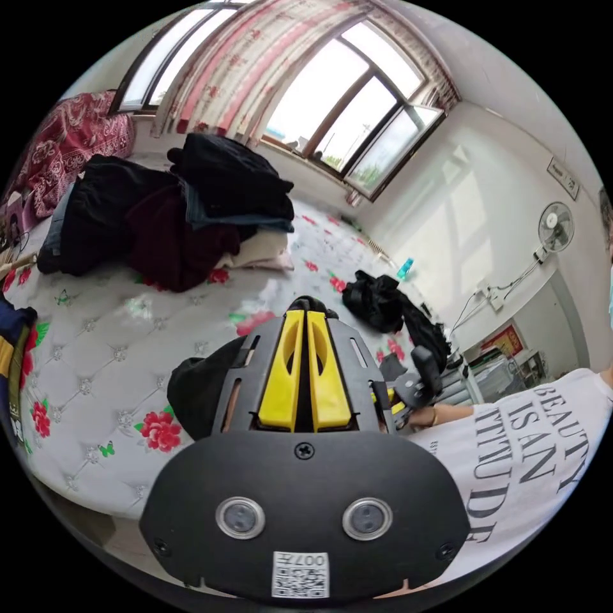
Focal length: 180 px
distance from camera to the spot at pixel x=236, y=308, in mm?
The spot at pixel x=236, y=308 appears at a camera distance of 492 mm.

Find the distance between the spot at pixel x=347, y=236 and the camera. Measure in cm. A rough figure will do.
Relative to the camera, the spot at pixel x=347, y=236 sits at a depth of 168 cm.

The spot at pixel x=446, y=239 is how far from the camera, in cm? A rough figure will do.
Along the camera's viewing axis, the spot at pixel x=446, y=239 is 143 cm out.

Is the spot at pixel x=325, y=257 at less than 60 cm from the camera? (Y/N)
N.

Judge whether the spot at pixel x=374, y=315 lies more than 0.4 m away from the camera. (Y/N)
Y.

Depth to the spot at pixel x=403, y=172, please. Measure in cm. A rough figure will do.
From the lens, the spot at pixel x=403, y=172 is about 158 cm away.

